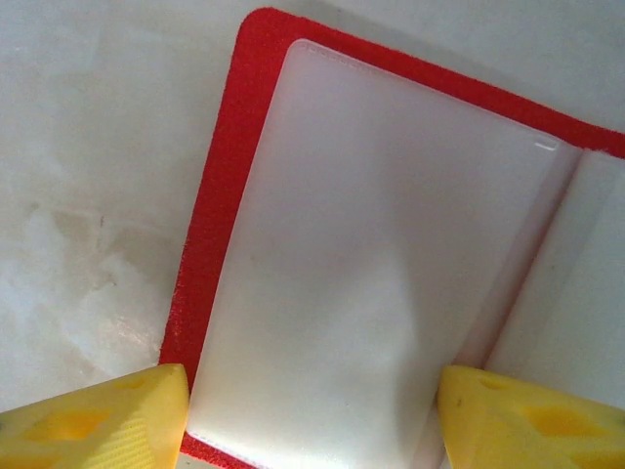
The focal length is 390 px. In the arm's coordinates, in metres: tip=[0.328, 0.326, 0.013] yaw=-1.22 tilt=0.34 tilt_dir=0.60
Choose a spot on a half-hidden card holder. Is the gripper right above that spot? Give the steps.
Half-hidden card holder: pixel (371, 244)
Going straight down, the gripper lands at: (315, 383)
Gap right in the image ≈ 0.013 m
Gap up in the image ≈ 0.035 m
Image right, in the arm's axes = (cos(yaw), sin(yaw)) = (cos(-1.22), sin(-1.22)) = (0.344, -0.939)
Image up, in the arm's axes = (-sin(yaw), cos(yaw)) = (0.939, 0.344)
Move = gap right × image right + gap up × image up = 0.013 × (0.344, -0.939) + 0.035 × (0.939, 0.344) = (0.037, 0.000) m
New position = tip + move = (0.328, 0.326) + (0.037, 0.000) = (0.365, 0.326) m
Distance to move = √(0.037² + 0.000²) = 0.037 m
Lined up (within 0.02 m)? 0.037 ≥ 0.02, so no
